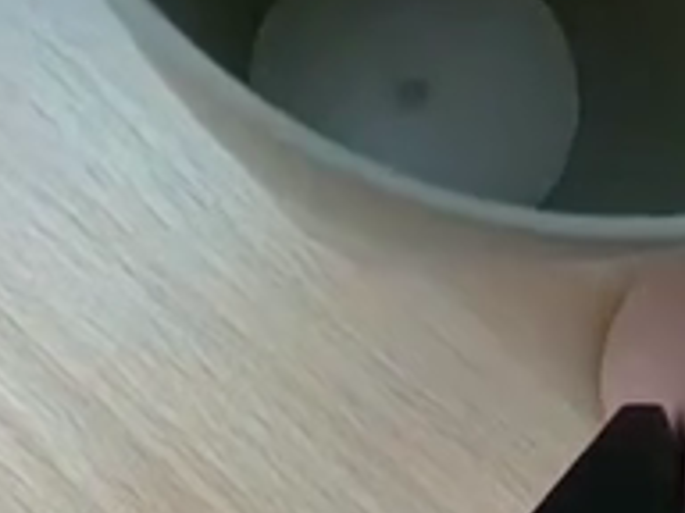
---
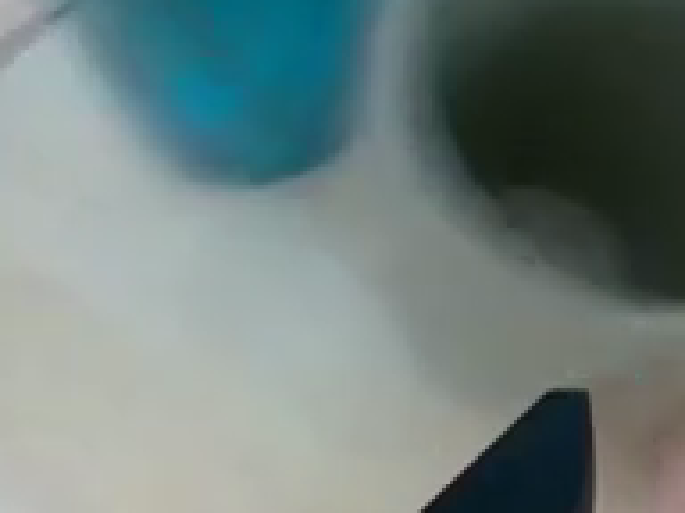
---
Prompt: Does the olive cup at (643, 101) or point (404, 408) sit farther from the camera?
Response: Point (404, 408).

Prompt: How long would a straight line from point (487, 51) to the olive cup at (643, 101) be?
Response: 3.9 centimeters.

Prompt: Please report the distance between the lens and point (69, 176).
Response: 29.0 centimeters.

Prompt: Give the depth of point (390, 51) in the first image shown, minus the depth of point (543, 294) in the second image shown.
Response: 3.8 centimeters.

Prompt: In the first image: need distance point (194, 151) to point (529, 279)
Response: 5.9 centimeters.

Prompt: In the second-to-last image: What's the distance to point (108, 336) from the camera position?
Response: 19.3 centimeters.

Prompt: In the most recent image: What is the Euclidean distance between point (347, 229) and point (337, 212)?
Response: 0.5 centimeters.

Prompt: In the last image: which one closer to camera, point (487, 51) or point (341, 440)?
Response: Point (487, 51).

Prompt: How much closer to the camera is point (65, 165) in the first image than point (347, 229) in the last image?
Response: 9.3 centimeters.

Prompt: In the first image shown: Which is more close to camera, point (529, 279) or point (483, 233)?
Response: Point (483, 233).

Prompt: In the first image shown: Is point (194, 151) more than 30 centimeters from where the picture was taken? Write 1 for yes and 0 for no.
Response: 0

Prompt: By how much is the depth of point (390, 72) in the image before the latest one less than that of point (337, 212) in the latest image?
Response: 9.4 centimeters.

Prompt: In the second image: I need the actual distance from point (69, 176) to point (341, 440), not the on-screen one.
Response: 9.0 centimeters.

